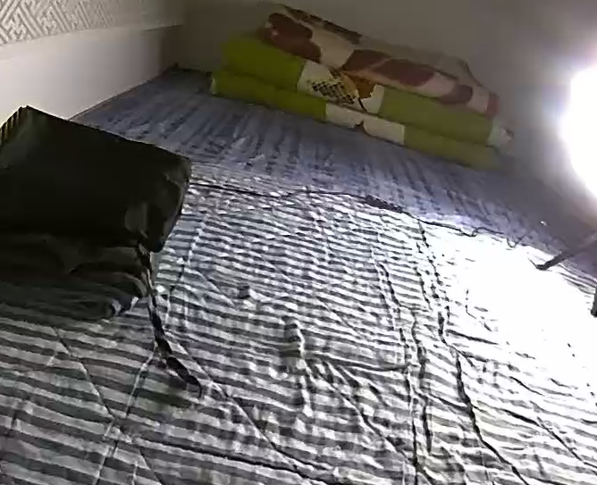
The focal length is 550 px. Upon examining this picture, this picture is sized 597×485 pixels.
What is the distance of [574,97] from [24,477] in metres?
1.026

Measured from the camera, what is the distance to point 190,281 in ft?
2.116

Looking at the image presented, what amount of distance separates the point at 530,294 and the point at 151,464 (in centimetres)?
70.7

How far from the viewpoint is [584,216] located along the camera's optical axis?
149.7 cm

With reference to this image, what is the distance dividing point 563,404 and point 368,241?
1.271 feet

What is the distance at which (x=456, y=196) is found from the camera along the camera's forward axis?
4.152ft

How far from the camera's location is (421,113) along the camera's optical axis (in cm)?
162.0

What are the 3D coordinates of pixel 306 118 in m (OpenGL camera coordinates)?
(0.035, 0.374, -1.638)

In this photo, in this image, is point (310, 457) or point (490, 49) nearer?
point (310, 457)

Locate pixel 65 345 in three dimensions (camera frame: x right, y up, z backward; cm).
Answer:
(-22.5, -9.6, -49.5)

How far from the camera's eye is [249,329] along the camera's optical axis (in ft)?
1.926

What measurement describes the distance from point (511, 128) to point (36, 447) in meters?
1.734

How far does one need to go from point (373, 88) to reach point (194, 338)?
1.250 m

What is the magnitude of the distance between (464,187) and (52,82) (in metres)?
0.991

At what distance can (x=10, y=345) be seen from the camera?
1.555ft

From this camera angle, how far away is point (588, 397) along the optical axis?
0.650 metres

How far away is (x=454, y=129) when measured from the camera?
161.9 cm

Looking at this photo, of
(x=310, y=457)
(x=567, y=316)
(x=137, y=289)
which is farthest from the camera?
(x=567, y=316)

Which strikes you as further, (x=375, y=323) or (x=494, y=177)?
(x=494, y=177)

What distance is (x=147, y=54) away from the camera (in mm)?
1671

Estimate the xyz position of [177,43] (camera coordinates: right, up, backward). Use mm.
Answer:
(-403, 766, -1957)

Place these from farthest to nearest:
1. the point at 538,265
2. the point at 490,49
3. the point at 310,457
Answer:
the point at 490,49, the point at 538,265, the point at 310,457

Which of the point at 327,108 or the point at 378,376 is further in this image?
the point at 327,108
